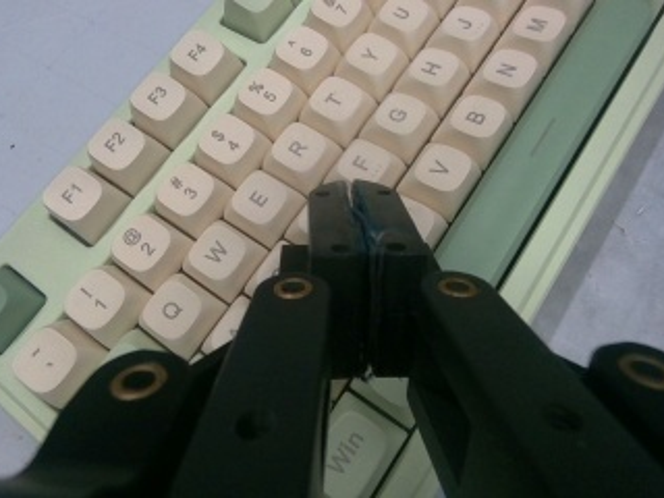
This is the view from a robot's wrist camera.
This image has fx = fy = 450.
<question>which of the surface at (582, 81) and the surface at (274, 320) does the camera see from farther away</question>
<answer>the surface at (582, 81)</answer>
<question>depth of the surface at (277, 129)
Answer in centimeters.</question>
<answer>approx. 13.4 cm</answer>
<question>Give me the range from the camera to the surface at (416, 237). Answer in centimeters.</question>
<answer>approx. 8.7 cm</answer>
<question>what is distance between the surface at (274, 320) and the surface at (277, 129)
Answer in centimeters.</question>
<answer>approx. 8.0 cm</answer>
<question>how far away is the surface at (611, 322) from the camera in this shot
Answer in centimeters.</question>
<answer>approx. 12.8 cm</answer>
<question>what is distance of the surface at (656, 160) to the camera
Answer in centimeters.</question>
<answer>approx. 14.4 cm</answer>
<question>In this picture, how far from the camera is the surface at (619, 235)? Answer in centimeters.</question>
<answer>approx. 13.7 cm</answer>
